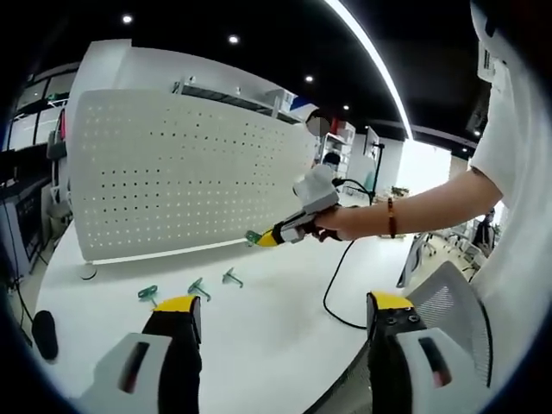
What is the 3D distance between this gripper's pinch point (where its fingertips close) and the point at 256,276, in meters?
0.286

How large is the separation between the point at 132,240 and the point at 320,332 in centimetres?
42.6

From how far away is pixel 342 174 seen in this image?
4.860 meters

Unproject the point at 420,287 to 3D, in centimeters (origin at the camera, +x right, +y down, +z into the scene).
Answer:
(28.9, 15.7, 26.9)

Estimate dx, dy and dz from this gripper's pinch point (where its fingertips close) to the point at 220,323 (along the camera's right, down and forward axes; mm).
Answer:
(-95, 130, 120)

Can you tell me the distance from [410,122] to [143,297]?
563.1 centimetres

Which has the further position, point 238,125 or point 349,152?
point 349,152

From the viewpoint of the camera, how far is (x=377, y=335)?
5.9 cm

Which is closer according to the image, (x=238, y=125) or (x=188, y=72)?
(x=238, y=125)

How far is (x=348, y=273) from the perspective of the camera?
0.454m

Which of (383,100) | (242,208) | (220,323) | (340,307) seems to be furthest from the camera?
(383,100)

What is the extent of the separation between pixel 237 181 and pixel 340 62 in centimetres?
328.1

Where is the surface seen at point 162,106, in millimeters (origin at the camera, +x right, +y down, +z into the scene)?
(-238, -212, 266)

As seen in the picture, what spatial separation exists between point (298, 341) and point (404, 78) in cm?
378.6

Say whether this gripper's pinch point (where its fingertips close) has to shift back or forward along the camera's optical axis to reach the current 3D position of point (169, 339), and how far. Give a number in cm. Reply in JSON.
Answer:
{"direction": "back", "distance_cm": 7.0}

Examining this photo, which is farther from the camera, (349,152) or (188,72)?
(349,152)

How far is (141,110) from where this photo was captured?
0.237 meters

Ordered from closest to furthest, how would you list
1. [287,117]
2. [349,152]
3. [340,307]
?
[340,307]
[287,117]
[349,152]

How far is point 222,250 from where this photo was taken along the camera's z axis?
1.522 ft

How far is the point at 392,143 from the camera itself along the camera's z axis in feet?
15.461

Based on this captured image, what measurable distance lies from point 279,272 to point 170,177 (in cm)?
33.1

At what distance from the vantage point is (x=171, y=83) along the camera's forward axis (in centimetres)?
178.8

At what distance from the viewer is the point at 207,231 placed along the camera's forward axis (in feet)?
1.463

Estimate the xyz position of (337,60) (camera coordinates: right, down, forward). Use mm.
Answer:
(980, -2579, 2216)

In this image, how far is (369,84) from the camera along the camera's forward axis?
2.741 metres

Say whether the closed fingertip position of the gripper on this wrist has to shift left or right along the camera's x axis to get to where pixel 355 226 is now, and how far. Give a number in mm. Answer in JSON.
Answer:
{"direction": "right", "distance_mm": 126}

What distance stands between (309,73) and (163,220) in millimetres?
3818
